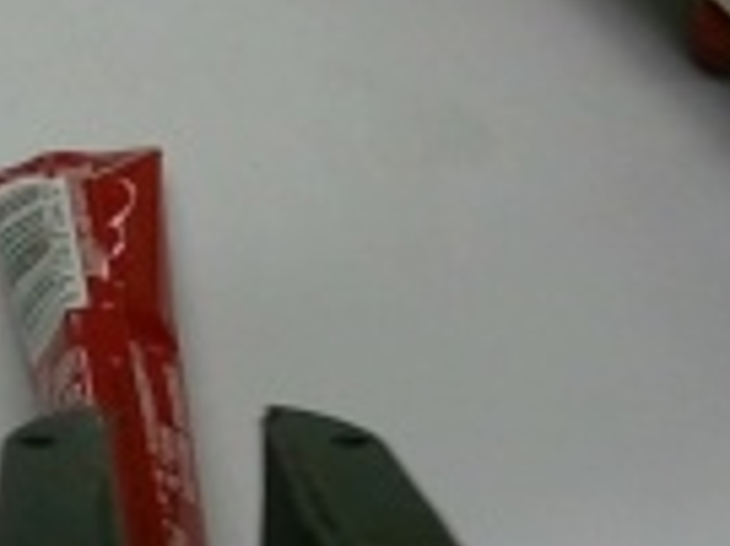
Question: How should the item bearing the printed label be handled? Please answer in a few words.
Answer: Grip gently; avoid crushing it.

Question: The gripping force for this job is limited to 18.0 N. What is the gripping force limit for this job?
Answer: The gripping force limit for this job is 18.0 N.

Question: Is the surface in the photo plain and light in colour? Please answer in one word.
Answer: Yes

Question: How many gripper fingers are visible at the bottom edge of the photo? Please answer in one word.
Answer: Two

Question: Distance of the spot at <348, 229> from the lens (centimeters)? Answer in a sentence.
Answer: The distance from the camera to the spot at <348, 229> comes out to 17.2 cm.

